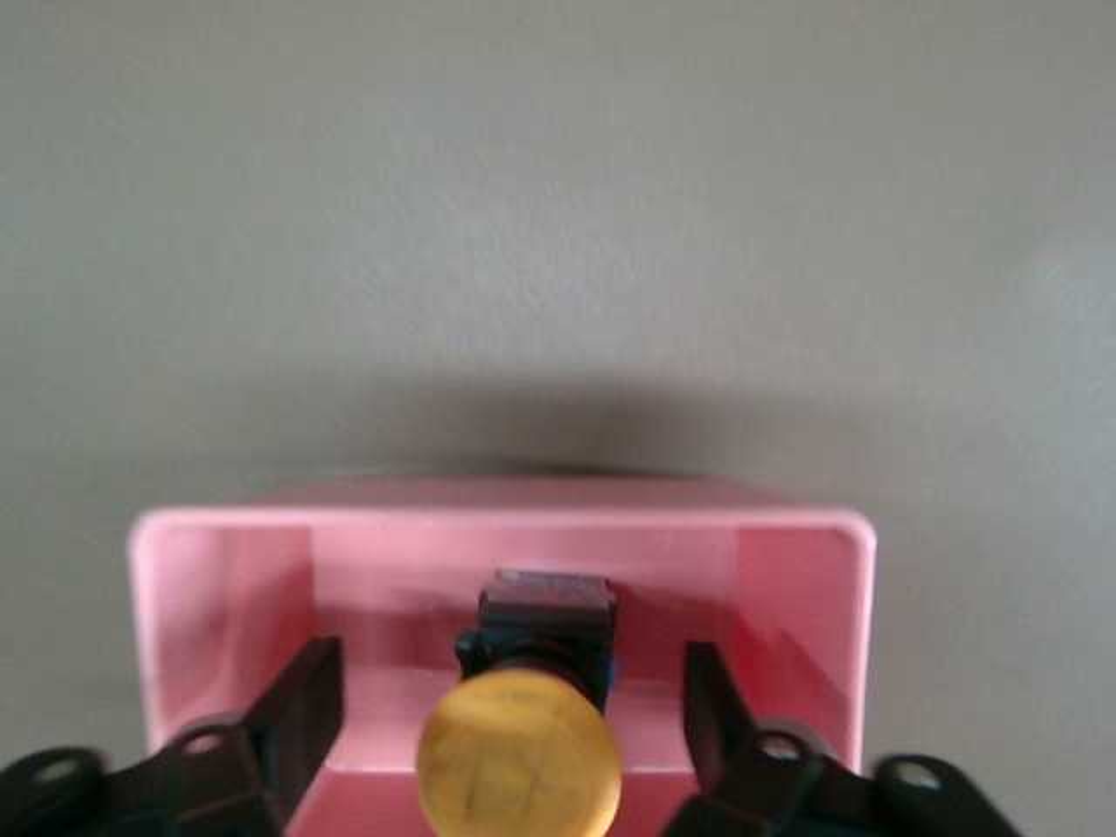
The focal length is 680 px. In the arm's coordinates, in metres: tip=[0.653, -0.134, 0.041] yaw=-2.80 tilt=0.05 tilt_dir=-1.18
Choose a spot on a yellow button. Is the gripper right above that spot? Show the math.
Yellow button: pixel (518, 759)
Spot straight below the gripper: (517, 666)
Offset right in the picture ~ 0.002 m
Offset up in the picture ~ -0.001 m
Picture right, in the arm's axes = (cos(yaw), sin(yaw)) = (cos(-2.80), sin(-2.80)) = (-0.942, -0.335)
Picture up, in the arm's axes = (-sin(yaw), cos(yaw)) = (0.335, -0.942)
Move = offset right * picture right + offset up * picture up = 0.002 * (-0.942, -0.335) + (-0.001) * (0.335, -0.942) = (-0.002, 0.000) m
Goal = tip + move = (0.653, -0.134) + (-0.002, 0.000) = (0.651, -0.134) m
Length of the move = sqrt((-0.002)**2 + 0.000**2) = 0.002 m
Lined up (within 0.02 m)? 0.002 < 0.02, so yes
